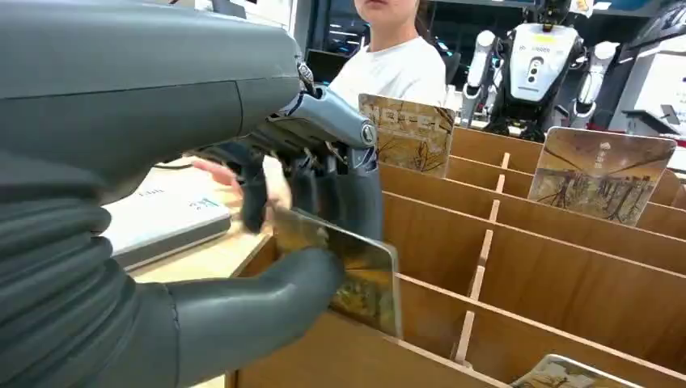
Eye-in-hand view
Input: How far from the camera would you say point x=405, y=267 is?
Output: approx. 20.2cm
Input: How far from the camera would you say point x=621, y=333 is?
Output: approx. 16.8cm
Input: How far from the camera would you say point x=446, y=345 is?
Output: approx. 15.2cm
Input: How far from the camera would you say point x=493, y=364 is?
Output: approx. 14.6cm
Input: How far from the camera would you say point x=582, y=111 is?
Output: approx. 164.5cm
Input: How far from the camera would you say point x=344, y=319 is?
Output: approx. 13.5cm
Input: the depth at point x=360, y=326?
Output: approx. 13.3cm
